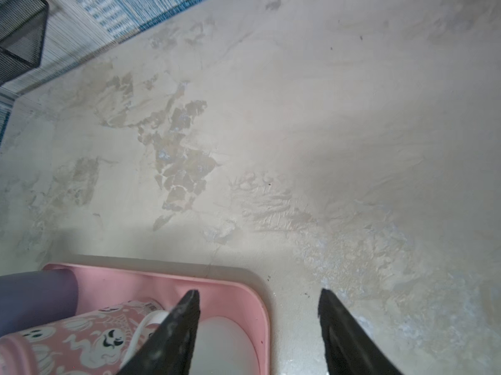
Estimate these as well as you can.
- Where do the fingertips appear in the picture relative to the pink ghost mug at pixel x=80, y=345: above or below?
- above
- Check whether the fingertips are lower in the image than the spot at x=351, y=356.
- no
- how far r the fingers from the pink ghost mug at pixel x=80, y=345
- 162 mm
